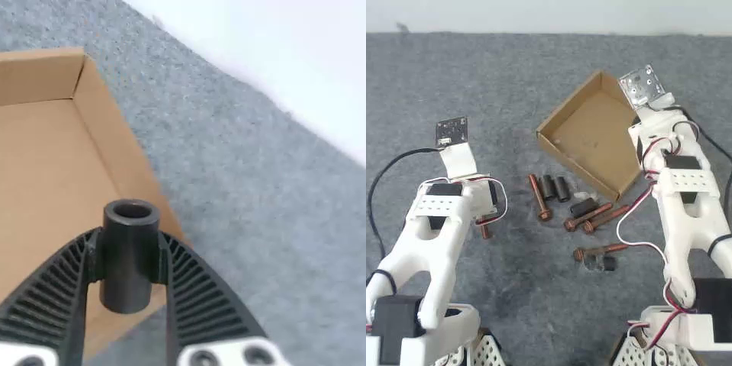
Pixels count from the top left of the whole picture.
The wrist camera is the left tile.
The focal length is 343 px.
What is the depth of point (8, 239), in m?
0.19
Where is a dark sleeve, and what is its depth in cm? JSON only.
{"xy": [128, 260], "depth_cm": 11.0}
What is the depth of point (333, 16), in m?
0.27
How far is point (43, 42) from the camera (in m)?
0.26
